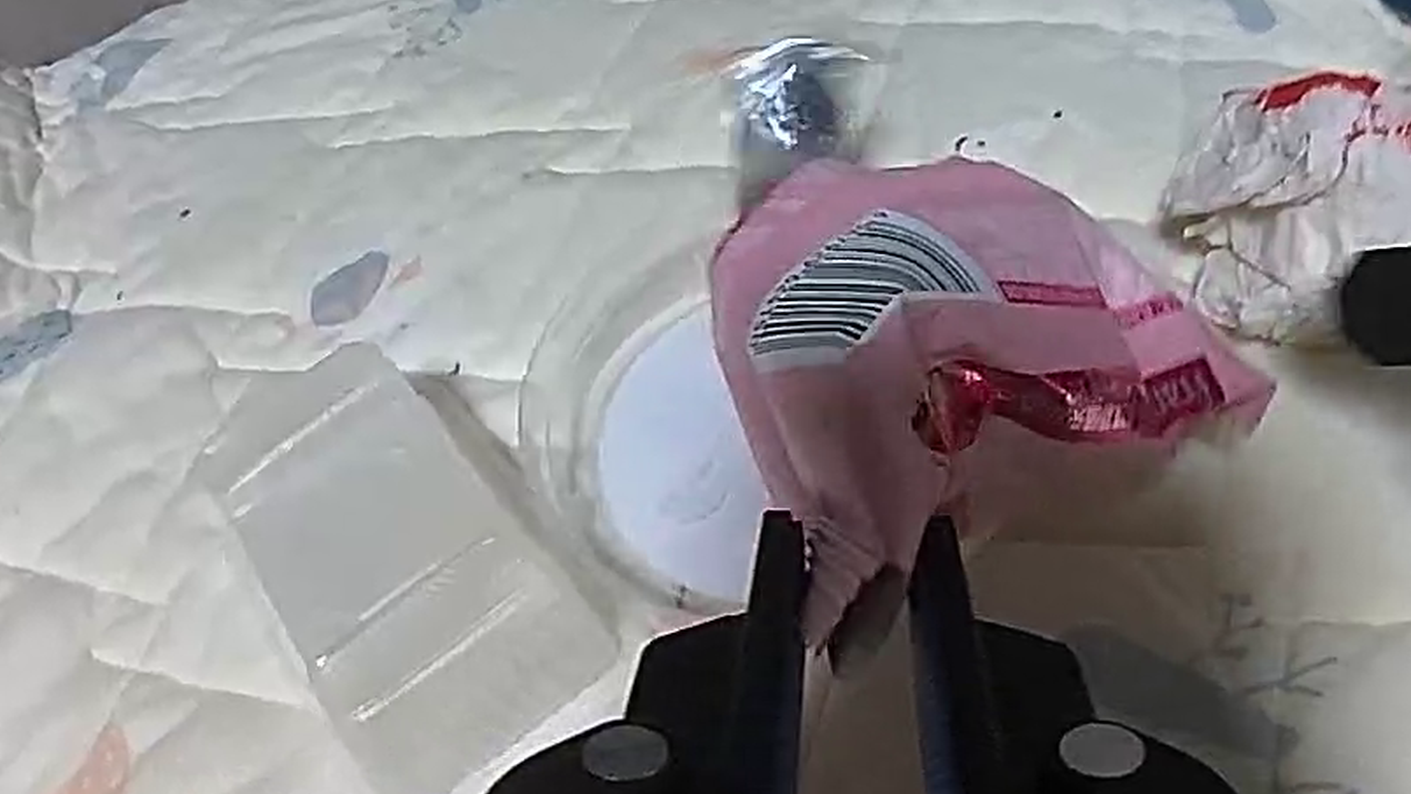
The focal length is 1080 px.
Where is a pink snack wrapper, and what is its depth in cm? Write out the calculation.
Pixel: (929, 339)
Edges: (872, 170), (1038, 506)
Apparent size = √((1038 - 872)² + (506 - 170)²) = 375 px
True size ≈ 5.4 cm
Distance = focal length · true size / apparent size = 1080 · 5.4 / 375 = 15.6 cm
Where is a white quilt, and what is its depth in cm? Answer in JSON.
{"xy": [72, 687], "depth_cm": 16.8}
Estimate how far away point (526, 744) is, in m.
0.16
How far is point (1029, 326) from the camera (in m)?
0.15
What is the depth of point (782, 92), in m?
0.27
